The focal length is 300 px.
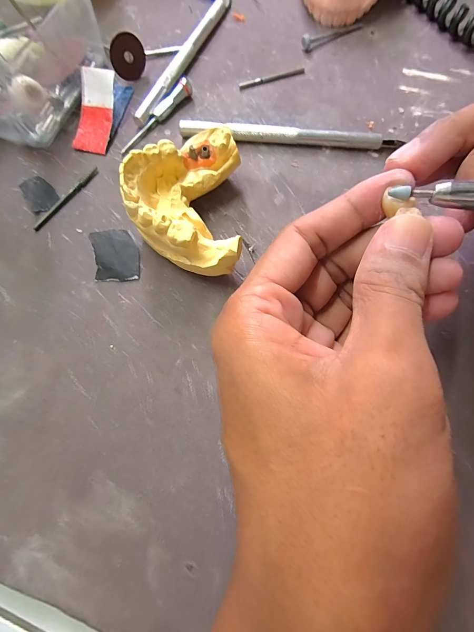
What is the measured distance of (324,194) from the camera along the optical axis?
16.6cm

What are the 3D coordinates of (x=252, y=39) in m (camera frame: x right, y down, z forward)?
(0.010, -0.188, 0.203)

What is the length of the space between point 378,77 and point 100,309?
0.224 m

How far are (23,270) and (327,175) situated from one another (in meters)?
0.174

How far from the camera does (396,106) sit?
18.5 centimetres

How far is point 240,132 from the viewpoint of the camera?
0.173 metres

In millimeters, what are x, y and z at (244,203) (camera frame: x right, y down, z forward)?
(4, -62, 166)

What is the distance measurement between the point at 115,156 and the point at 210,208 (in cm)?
6.8

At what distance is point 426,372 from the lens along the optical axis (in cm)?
6.8

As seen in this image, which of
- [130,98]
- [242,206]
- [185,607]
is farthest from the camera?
[130,98]

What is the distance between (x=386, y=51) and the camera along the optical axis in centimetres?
20.0

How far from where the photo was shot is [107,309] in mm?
150

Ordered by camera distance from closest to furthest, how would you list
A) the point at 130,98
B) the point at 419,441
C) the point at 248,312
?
the point at 419,441 → the point at 248,312 → the point at 130,98

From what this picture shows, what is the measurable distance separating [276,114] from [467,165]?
12.3 centimetres

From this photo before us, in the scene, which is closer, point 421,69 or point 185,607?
point 185,607

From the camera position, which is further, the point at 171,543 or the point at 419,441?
the point at 171,543

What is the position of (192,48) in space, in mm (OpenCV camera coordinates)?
(-29, -172, 193)

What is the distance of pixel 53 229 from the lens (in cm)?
16.3

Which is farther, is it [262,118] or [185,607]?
[262,118]

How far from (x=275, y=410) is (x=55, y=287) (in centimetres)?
13.7

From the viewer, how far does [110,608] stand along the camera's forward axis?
11.3 cm

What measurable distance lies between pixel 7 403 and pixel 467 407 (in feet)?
0.678

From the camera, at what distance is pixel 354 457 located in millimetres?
63
